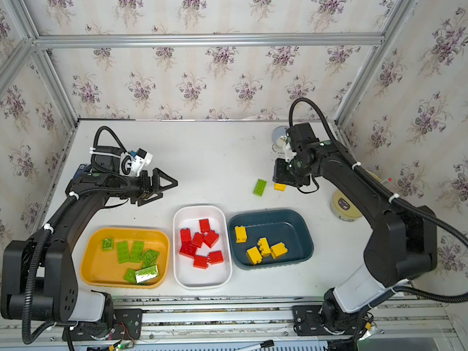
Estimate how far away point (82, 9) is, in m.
0.954
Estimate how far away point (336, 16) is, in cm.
96.3
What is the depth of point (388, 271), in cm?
46.1
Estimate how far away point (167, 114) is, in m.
1.258
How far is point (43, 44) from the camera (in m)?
0.965
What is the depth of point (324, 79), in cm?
114.6
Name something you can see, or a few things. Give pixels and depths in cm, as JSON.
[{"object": "long green lego brick", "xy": [123, 247], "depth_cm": 86.6}, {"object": "white plastic tray", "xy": [202, 233], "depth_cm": 89.9}, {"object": "aluminium base rail", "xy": [241, 336], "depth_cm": 73.3}, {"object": "yellow plastic tray", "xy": [100, 267], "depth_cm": 83.3}]
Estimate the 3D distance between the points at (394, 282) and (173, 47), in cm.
95.3
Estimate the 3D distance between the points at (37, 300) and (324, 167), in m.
0.577
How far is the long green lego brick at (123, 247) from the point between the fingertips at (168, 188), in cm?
24.2
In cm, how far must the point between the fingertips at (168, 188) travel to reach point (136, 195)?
10.7
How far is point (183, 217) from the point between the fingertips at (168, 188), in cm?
13.8
